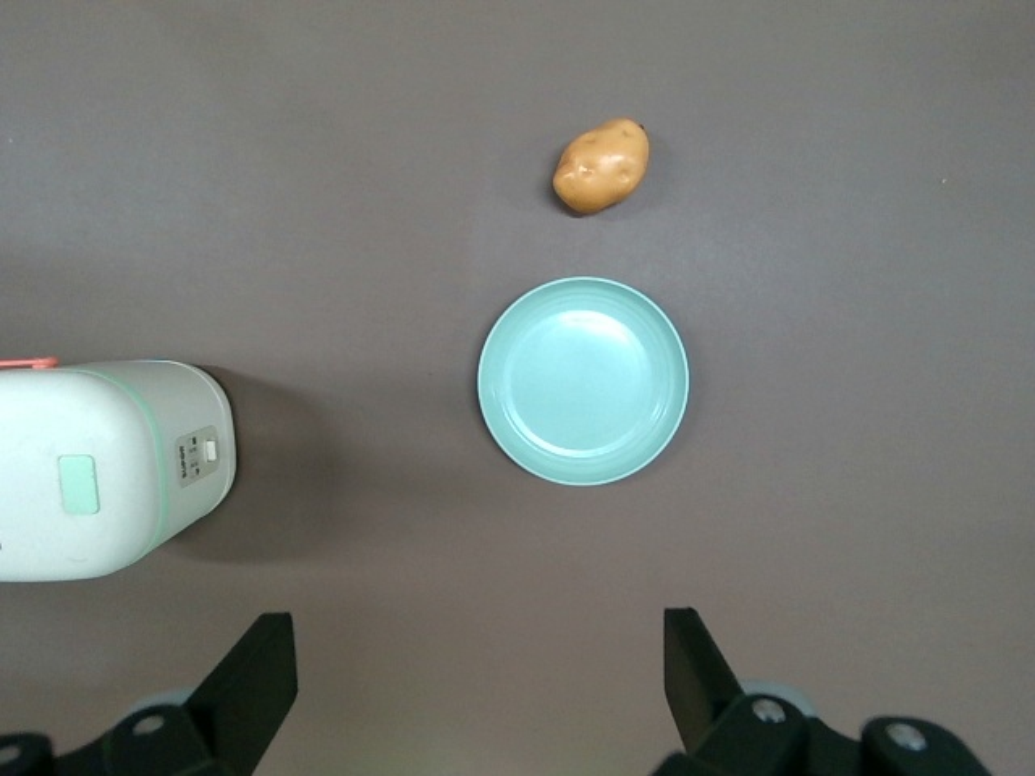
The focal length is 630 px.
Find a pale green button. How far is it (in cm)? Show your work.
Pixel: (76, 469)
Edge pixels: (76, 454), (81, 512)
Size in pixels = √((81 − 76)² + (512 − 454)²) = 58 px
Physical size ≈ 4.3 cm
Depth = focal length × physical size / size in pixels = 630 × 4.3 / 58 = 46.7 cm
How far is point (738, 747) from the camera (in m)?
0.086
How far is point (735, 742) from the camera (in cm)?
8.7
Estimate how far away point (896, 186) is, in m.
0.580
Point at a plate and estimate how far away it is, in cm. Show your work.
Pixel: (584, 367)
Edge pixels: (536, 474), (630, 288)
Size in pixels = √((630 − 536)² + (474 − 288)²) = 208 px
Physical size ≈ 19.9 cm
Depth = focal length × physical size / size in pixels = 630 × 19.9 / 208 = 60.3 cm
